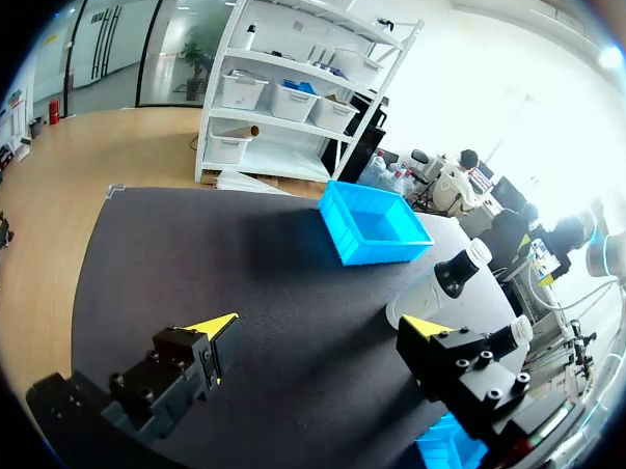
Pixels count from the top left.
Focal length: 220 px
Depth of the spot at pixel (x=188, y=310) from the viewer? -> ~24.0 cm
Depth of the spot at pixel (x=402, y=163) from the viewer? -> ~227.4 cm
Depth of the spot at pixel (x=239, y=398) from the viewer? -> ~19.1 cm
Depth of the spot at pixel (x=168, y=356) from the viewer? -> ~6.1 cm
